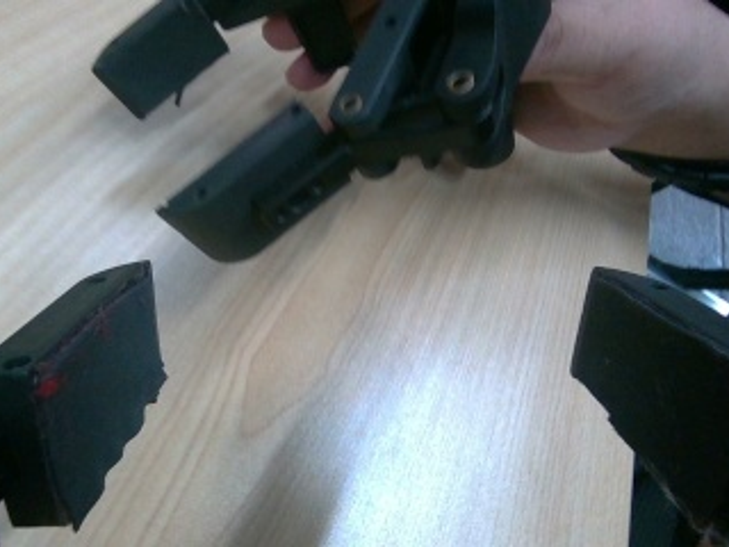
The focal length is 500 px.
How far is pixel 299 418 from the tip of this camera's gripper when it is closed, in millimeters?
55

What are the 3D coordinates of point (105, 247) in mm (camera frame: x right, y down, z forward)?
(-85, -9, 156)

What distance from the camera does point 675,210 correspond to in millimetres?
1285

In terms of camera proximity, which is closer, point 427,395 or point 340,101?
point 340,101

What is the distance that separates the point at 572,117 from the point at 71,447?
0.173 m

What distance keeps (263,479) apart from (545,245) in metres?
0.163

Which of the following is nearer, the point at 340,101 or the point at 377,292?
the point at 340,101

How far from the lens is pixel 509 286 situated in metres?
0.212

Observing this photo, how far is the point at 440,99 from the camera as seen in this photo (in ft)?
0.311

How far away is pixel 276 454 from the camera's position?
5.60 inches

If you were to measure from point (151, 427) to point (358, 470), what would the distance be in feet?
0.203

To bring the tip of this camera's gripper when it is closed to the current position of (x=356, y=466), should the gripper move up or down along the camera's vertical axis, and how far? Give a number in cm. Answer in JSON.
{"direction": "down", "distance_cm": 5.1}

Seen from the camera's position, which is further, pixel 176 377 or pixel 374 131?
pixel 176 377

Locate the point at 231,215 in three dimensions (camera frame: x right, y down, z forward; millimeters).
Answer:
(-29, -13, 105)

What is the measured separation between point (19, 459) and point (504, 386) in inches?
6.20

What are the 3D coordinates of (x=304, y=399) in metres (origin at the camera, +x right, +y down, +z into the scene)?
(-0.019, 0.040, 0.154)

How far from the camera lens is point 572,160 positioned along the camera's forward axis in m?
0.278

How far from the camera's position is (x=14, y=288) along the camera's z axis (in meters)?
0.139

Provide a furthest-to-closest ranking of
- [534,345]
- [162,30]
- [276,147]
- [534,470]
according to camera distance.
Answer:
[534,345] → [534,470] → [162,30] → [276,147]

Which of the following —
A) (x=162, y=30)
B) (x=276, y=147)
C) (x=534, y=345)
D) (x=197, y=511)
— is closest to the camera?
(x=276, y=147)

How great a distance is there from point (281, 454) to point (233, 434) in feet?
0.050

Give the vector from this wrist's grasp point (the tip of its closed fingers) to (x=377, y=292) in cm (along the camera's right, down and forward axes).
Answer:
(0.5, 0.0, 7.2)

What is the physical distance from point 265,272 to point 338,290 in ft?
0.089

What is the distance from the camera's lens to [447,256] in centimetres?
20.8

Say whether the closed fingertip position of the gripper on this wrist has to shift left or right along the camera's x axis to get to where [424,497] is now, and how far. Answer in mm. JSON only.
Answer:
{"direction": "right", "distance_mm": 19}

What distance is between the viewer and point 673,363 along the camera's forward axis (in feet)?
0.247

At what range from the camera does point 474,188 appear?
23.7 centimetres
